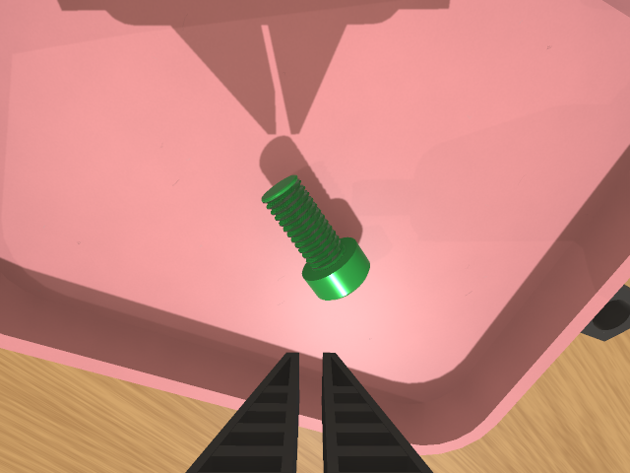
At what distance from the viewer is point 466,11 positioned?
0.361ft

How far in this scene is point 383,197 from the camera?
135 millimetres

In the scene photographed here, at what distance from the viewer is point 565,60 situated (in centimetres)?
11.7

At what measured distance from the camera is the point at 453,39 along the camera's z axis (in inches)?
4.45

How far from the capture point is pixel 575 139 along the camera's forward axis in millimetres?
128

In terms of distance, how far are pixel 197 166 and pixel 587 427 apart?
256 mm

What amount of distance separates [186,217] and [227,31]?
6.8 cm

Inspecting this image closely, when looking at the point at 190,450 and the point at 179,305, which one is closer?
the point at 179,305

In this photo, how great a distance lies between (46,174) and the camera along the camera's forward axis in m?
0.13

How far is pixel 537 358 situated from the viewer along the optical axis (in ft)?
0.46

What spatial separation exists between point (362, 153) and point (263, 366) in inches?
4.36

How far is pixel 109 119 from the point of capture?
0.12m

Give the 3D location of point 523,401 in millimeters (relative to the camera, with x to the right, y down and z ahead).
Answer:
(116, 92, 188)

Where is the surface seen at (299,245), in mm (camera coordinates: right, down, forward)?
(-6, 3, 123)

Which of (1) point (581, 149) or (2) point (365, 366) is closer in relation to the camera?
(1) point (581, 149)

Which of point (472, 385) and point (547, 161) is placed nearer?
point (547, 161)

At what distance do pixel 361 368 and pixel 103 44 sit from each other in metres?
0.17
